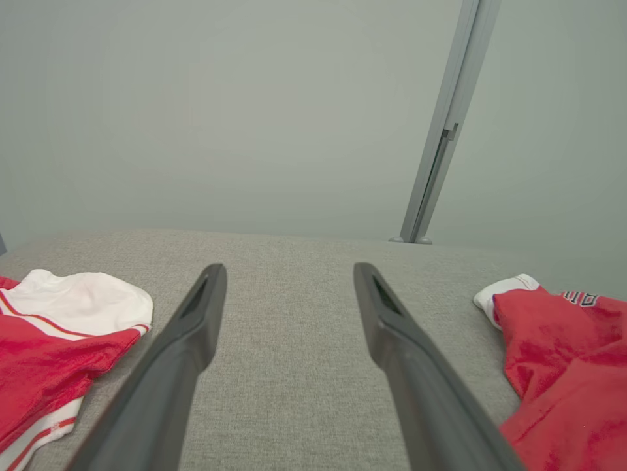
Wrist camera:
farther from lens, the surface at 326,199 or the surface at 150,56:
the surface at 326,199
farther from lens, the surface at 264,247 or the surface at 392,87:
the surface at 392,87
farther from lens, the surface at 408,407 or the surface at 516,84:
the surface at 516,84
